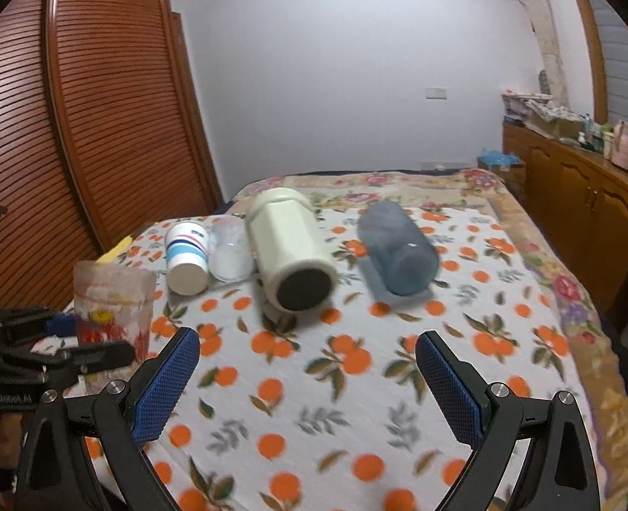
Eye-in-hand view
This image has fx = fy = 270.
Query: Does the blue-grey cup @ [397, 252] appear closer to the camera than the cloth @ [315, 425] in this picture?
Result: no
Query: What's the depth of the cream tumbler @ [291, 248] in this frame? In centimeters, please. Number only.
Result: 24.0
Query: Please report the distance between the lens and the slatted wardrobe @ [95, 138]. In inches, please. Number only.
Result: 25.3
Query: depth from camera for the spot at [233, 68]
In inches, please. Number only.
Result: 70.0
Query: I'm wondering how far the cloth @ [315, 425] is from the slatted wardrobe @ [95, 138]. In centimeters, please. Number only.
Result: 103.6
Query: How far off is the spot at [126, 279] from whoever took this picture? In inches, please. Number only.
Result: 5.4
